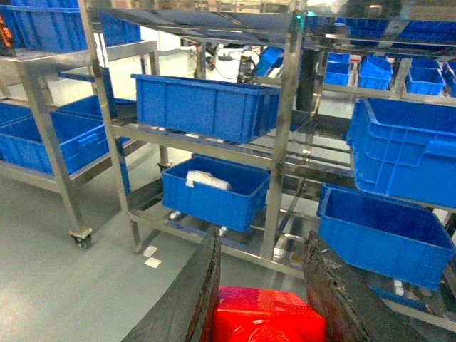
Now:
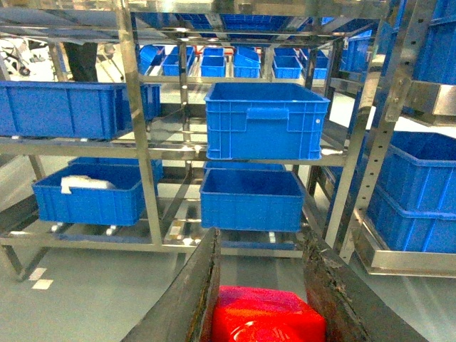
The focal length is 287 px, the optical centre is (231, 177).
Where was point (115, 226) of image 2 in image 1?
[225, 228]
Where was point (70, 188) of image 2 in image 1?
[194, 182]
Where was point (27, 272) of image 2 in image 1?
[142, 247]
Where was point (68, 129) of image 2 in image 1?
[208, 128]
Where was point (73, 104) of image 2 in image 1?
[218, 105]
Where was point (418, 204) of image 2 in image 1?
out of view
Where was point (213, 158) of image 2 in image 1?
[365, 190]
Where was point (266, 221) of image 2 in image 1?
[394, 266]
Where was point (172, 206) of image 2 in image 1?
[283, 220]
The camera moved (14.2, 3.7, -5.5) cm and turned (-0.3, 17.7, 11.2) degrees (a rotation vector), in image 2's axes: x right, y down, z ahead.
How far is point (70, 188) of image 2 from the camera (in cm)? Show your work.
Match in image 1: (194, 182)
Lens distortion: small
Corrected for the turn = (194, 182) rotated by (0.3, -17.7, -11.2) degrees = (99, 198)
Parallax in x = 99 - 70 = 29 px
Pixels from centre = 99 - 231 = -132 px
Depth = (focal length · move right - pixels from centre · move ahead) / parallax = (287 · 14.2 - (-132) · (-5.5)) / 29 = (4075.4 - 726) / 29 = 3349.4 / 29 = 115.5 cm
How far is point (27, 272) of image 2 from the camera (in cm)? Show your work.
Match in image 1: (142, 247)
Lens distortion: small
Corrected for the turn = (142, 247) rotated by (0.3, -17.7, -11.2) degrees = (51, 284)
Parallax in x = 51 - 27 = 24 px
Pixels from centre = 51 - 231 = -180 px
Depth = (focal length · move right - pixels from centre · move ahead) / parallax = (287 · 14.2 - (-180) · (-5.5)) / 24 = (4075.4 - 990) / 24 = 3085.4 / 24 = 128.6 cm
